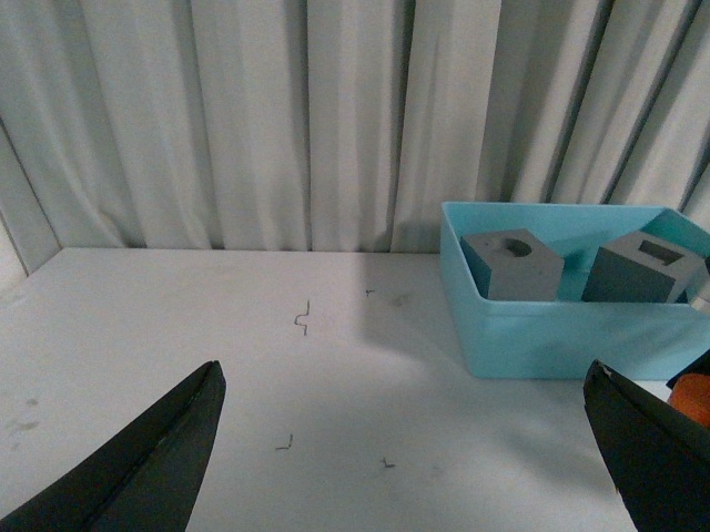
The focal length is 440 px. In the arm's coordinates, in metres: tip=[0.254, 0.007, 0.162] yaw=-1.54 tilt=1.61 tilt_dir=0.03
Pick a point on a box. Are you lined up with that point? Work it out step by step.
Box: pixel (511, 338)
Spot straight below the gripper: below the image
Error right in the image ≈ 0.150 m
Error up in the image ≈ 0.263 m
Image right, in the arm's axes = (cos(yaw), sin(yaw)) = (cos(-1.54), sin(-1.54)) = (0.031, -1.000)
Image up, in the arm's axes = (-sin(yaw), cos(yaw)) = (1.000, 0.031)
Move = error right × image right + error up × image up = 0.150 × (0.031, -1.000) + 0.263 × (1.000, 0.031) = (0.268, -0.142) m
Goal = tip + move = (0.254, 0.007) + (0.268, -0.142) = (0.522, -0.135) m
Length of the move = √(0.268² + (-0.142)²) = 0.303 m
Lined up (within 0.02 m)? 0.303 ≥ 0.02, so no
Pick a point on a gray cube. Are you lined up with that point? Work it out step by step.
Gray cube: pixel (514, 266)
Spot straight below the gripper: below the image
Error right in the image ≈ 0.175 m
Error up in the image ≈ 0.352 m
Image right, in the arm's axes = (cos(yaw), sin(yaw)) = (cos(-1.54), sin(-1.54)) = (0.031, -1.000)
Image up, in the arm's axes = (-sin(yaw), cos(yaw)) = (1.000, 0.031)
Move = error right × image right + error up × image up = 0.175 × (0.031, -1.000) + 0.352 × (1.000, 0.031) = (0.357, -0.164) m
Goal = tip + move = (0.254, 0.007) + (0.357, -0.164) = (0.611, -0.157) m
Length of the move = √(0.357² + (-0.164)²) = 0.393 m
Lined up (within 0.02 m)? 0.393 ≥ 0.02, so no
